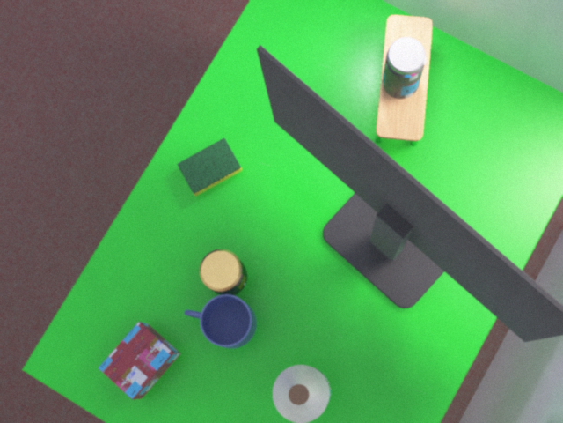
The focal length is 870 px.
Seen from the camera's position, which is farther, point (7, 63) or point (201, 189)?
point (7, 63)

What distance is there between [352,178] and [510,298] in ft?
1.050

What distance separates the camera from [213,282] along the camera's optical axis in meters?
1.511

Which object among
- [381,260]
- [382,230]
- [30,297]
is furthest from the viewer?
[30,297]

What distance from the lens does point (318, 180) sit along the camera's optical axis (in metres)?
1.646

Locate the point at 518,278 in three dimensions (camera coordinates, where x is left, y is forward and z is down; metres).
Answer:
(-0.304, 1.116, 0.086)

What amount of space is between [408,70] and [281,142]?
33.4 centimetres

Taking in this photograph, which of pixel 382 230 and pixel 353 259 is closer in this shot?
pixel 382 230

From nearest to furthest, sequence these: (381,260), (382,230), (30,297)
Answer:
(382,230), (381,260), (30,297)

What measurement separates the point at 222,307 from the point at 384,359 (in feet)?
1.022

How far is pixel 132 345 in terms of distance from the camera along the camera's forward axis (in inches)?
60.25

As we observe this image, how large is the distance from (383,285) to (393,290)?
0.068 feet

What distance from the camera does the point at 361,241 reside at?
160.9 centimetres

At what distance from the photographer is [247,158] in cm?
166.2

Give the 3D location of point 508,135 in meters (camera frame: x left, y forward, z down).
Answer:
(-0.428, 1.639, -0.143)

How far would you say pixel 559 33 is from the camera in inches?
56.96

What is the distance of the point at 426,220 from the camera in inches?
49.06

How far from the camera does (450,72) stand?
65.70 inches

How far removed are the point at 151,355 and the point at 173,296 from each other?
0.137m

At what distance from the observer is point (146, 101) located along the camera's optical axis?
2525mm

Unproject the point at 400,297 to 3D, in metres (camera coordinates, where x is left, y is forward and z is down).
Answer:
(-0.217, 1.585, 0.156)

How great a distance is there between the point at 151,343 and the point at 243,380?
0.184 meters
